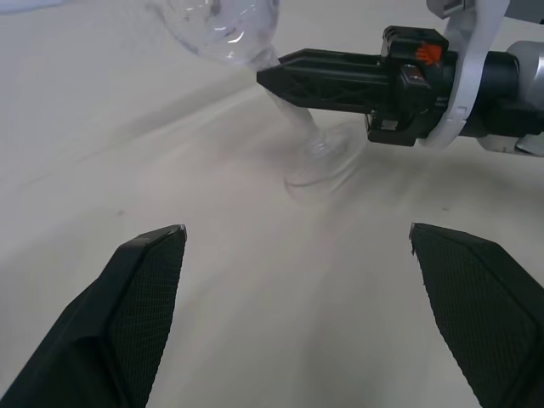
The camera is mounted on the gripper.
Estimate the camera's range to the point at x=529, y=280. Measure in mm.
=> ~66 millimeters
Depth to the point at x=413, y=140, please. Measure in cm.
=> ~19.3 centimeters
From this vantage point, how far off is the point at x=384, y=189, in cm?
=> ~23.6 centimeters
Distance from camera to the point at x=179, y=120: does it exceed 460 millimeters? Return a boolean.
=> False
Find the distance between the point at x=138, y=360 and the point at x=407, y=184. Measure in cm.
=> ~21.8 centimeters
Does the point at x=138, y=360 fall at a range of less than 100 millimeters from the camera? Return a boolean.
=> True
